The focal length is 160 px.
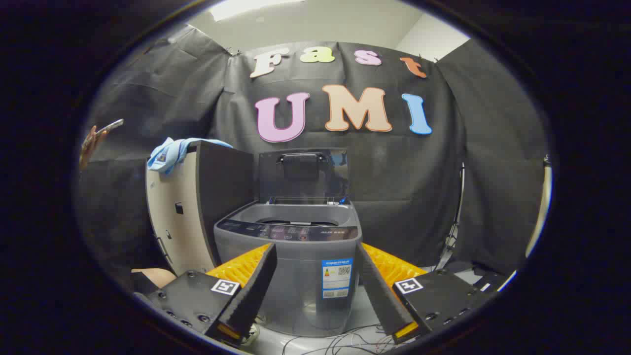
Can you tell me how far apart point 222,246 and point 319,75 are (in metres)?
0.956

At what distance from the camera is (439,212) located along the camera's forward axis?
2.400 ft

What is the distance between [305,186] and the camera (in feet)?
1.953

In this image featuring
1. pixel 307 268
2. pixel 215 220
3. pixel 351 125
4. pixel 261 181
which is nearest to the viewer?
pixel 307 268

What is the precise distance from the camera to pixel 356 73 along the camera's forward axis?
67.2cm

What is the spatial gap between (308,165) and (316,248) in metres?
0.359

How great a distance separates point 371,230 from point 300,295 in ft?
1.779

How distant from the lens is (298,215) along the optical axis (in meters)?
0.505

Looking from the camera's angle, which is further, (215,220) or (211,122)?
(211,122)

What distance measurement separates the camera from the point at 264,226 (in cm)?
35.3

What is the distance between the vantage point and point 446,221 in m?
0.742

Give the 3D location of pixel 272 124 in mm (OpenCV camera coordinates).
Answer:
(-235, -346, 737)

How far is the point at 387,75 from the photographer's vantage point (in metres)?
0.664

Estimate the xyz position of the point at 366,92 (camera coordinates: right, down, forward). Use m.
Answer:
(0.236, -0.530, 0.667)

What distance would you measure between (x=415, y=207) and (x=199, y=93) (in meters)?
1.348

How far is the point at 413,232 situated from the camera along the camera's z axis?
745 mm

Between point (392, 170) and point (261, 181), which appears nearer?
point (261, 181)
